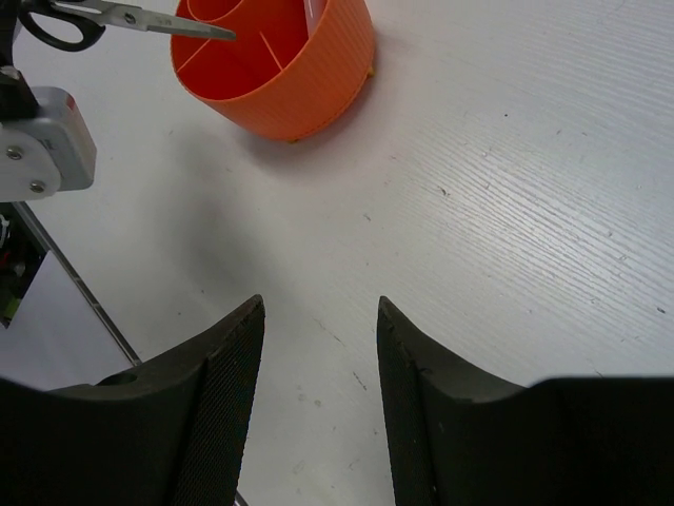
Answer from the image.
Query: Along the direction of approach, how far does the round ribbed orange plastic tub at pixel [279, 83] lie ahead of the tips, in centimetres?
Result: Still 17.9 cm.
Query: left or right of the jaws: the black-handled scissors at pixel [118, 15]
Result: The answer is left.
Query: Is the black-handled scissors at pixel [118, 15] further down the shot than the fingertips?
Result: No.
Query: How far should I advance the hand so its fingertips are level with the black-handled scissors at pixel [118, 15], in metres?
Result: Still 0.207 m.
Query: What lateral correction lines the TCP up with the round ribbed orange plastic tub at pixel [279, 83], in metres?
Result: Maybe 0.033 m to the left.
